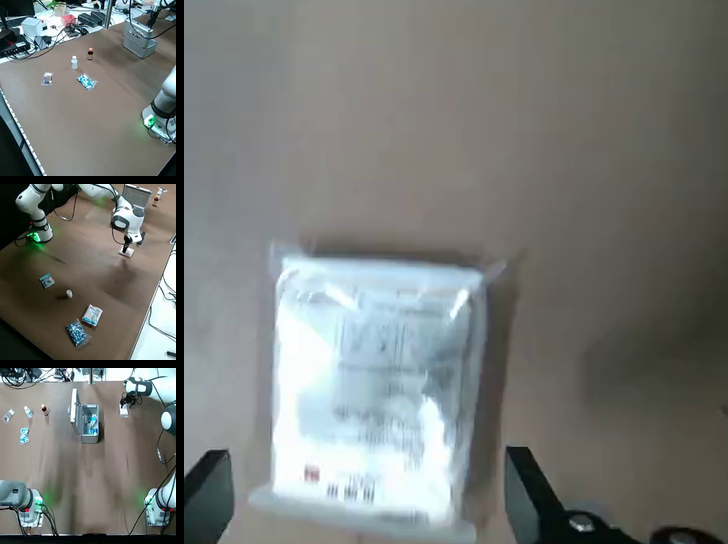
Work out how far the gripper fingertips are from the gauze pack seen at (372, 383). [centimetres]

around 2.5 centimetres

